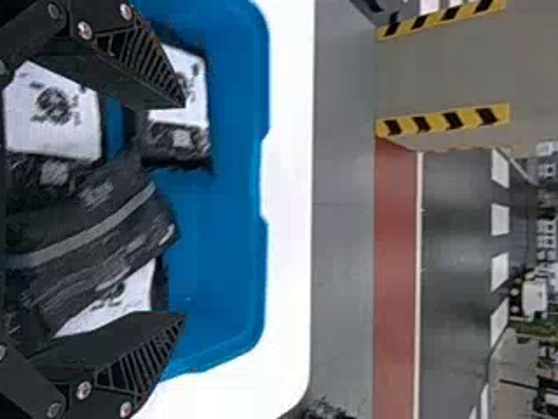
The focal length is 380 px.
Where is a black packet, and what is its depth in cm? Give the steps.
Location: (82, 241)
Opposite edges: (46, 208), (108, 291)
Size in the image = √((108 − 46)² + (291 − 208)²) = 104 px
Actual size ≈ 6.7 cm
Distance from the camera = focal length × actual size ÷ size in the image = 380 × 6.7 ÷ 104 = 24.5 cm
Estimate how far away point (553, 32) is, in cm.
194.1
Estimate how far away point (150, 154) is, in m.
0.307
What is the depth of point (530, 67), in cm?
199.3
